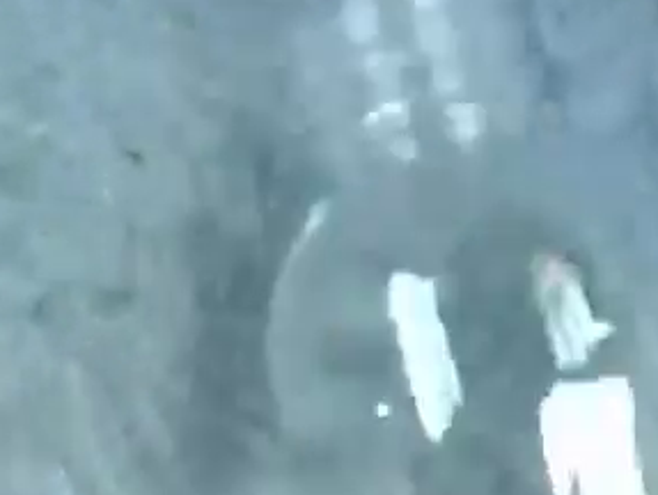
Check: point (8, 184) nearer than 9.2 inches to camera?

Yes.

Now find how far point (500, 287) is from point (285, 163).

1.1 inches.

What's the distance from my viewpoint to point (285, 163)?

4.6 inches.

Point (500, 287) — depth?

4.7 inches.

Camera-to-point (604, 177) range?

4.6 inches.

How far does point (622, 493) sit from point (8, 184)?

3.2 inches.

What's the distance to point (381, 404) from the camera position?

4.9 inches.

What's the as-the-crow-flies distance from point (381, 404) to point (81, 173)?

1.8 inches.

